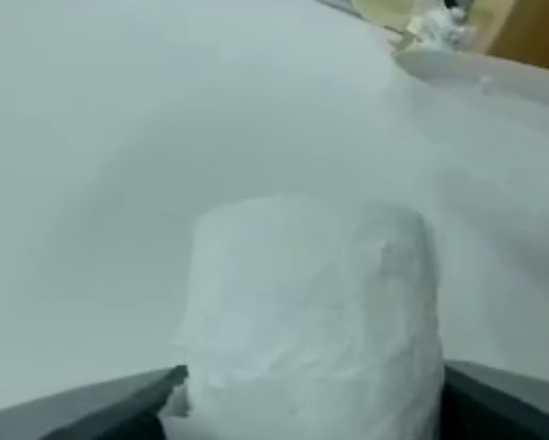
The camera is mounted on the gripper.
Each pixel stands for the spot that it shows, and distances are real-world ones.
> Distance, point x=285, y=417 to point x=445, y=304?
Approx. 27.7 centimetres.
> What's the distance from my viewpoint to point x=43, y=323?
Approx. 18.9 centimetres.
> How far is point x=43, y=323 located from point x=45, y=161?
Approx. 17.4 centimetres.
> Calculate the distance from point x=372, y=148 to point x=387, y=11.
Approx. 32.8 centimetres.
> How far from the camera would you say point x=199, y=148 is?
Approx. 35.9 centimetres.
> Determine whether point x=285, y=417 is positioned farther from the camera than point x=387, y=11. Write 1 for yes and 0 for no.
0
